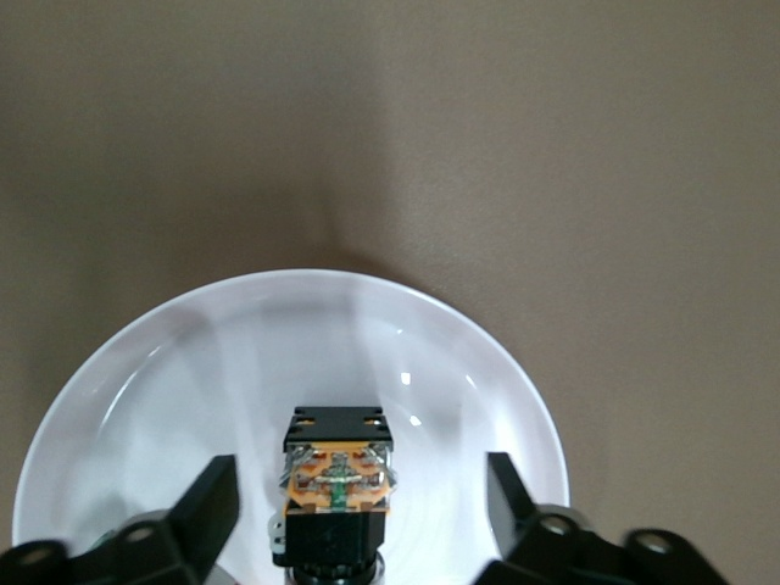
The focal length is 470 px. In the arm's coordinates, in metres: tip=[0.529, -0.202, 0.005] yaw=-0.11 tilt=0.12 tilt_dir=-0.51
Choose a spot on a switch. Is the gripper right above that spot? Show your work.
Switch: at (335, 482)
Where the gripper would land: (361, 466)
Gap right in the picture ~ -0.010 m
Gap up in the picture ~ 0.005 m (as if seen from straight overhead; perspective puts the point's pixel below the landing spot)
Picture right, in the arm's axes = (cos(yaw), sin(yaw)) = (cos(-0.11), sin(-0.11)) = (0.994, -0.110)
Picture up, in the arm's axes = (-sin(yaw), cos(yaw)) = (0.110, 0.994)
Move = gap right * picture right + gap up * picture up = -0.010 * (0.994, -0.110) + 0.005 * (0.110, 0.994) = (-0.009, 0.006) m
Target = tip + move = (0.529, -0.202) + (-0.009, 0.006) = (0.520, -0.196) m
Length of the move = sqrt((-0.009)**2 + 0.006**2) = 0.011 m
Lined up (within 0.02 m)? 0.011 < 0.02, so yes
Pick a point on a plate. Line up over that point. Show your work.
Plate: at (183, 335)
Where the gripper would land: (361, 466)
Gap right in the picture ~ -0.058 m
Gap up in the picture ~ 0.048 m
Picture right, in the arm's axes = (cos(yaw), sin(yaw)) = (cos(-0.11), sin(-0.11)) = (0.994, -0.110)
Picture up, in the arm's axes = (-sin(yaw), cos(yaw)) = (0.110, 0.994)
Move = gap right * picture right + gap up * picture up = -0.058 * (0.994, -0.110) + 0.048 * (0.110, 0.994) = (-0.052, 0.054) m
Target = tip + move = (0.529, -0.202) + (-0.052, 0.054) = (0.477, -0.148) m
Length of the move = sqrt((-0.052)**2 + 0.054**2) = 0.075 m
Lined up before the move (within 0.02 m)? 0.075 >= 0.02, so no
